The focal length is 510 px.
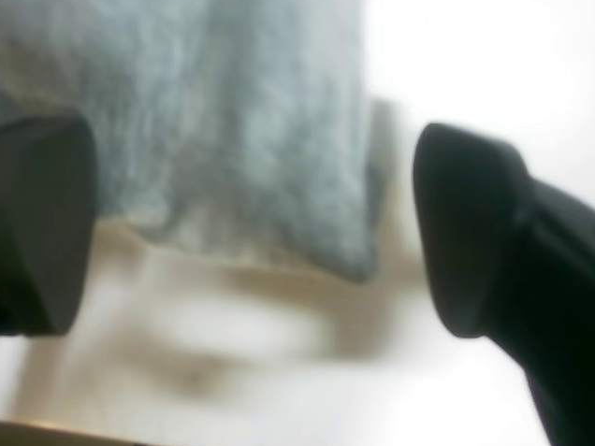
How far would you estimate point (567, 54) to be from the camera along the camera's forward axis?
0.14 m

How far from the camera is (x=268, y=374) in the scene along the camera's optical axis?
0.16 metres

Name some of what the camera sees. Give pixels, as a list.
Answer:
- T-shirt (73, 13)

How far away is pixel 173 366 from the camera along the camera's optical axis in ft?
0.52

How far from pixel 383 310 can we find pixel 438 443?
1.98 inches

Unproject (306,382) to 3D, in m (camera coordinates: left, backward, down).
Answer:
(-0.002, -0.164, 0.049)

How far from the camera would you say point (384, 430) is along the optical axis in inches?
6.73

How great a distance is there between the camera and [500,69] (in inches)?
5.53

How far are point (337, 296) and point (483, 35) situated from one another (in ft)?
0.27

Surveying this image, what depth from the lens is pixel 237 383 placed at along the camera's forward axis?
0.532 feet

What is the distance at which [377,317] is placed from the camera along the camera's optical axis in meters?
0.16

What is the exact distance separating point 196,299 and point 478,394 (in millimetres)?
91

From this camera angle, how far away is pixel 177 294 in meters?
0.15

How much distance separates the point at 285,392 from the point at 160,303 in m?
0.05

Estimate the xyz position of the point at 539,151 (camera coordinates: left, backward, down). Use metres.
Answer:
(-0.066, -0.147, -0.020)
